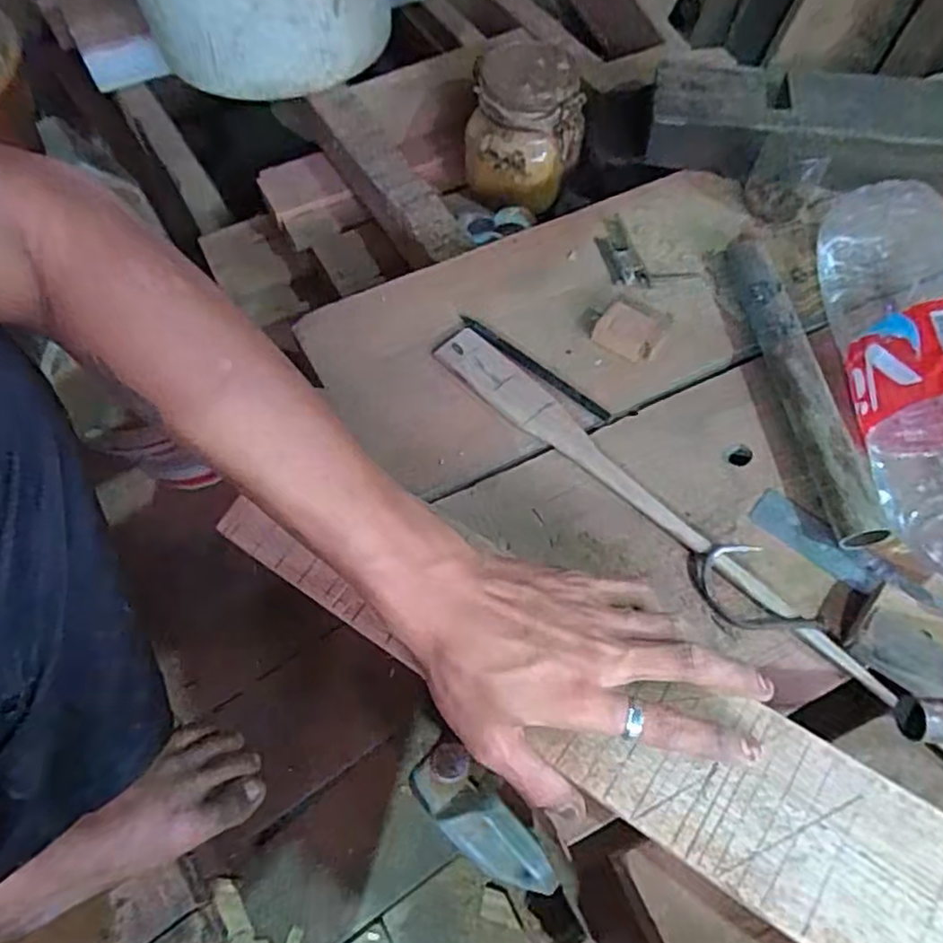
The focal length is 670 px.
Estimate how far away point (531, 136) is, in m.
0.616
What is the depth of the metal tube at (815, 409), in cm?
47.1
